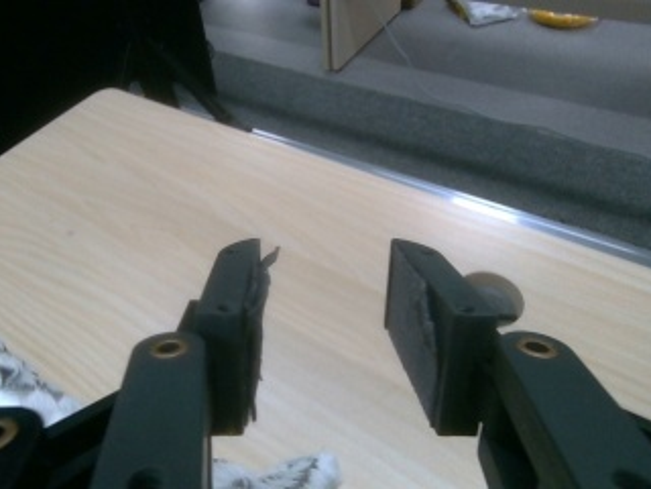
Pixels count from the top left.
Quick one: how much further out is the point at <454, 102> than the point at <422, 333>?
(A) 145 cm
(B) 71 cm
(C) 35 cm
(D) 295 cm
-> A
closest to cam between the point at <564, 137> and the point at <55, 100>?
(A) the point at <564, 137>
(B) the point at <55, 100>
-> B
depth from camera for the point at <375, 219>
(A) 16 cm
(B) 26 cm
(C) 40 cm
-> C
